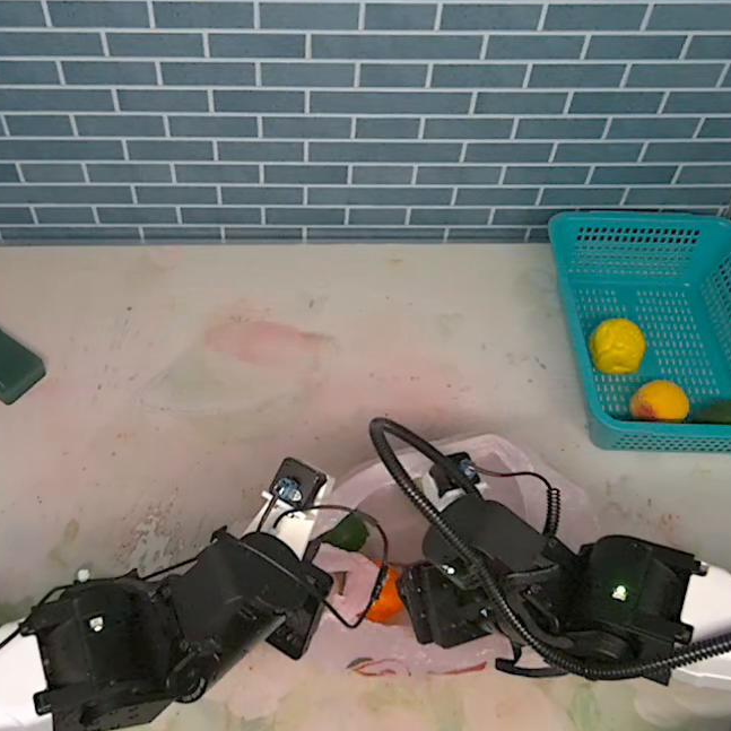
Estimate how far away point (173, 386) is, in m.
1.086
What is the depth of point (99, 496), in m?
0.980
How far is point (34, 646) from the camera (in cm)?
50.0
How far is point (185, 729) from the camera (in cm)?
81.6
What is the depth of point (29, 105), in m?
1.098
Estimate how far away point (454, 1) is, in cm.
98.2
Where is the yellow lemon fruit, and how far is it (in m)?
(618, 344), 1.055 m
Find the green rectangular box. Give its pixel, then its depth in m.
(2, 365), 1.101 m
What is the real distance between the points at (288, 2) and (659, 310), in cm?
65.9
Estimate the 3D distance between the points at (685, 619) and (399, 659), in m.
0.288
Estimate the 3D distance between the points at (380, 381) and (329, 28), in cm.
44.7
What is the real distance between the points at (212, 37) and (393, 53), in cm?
22.4
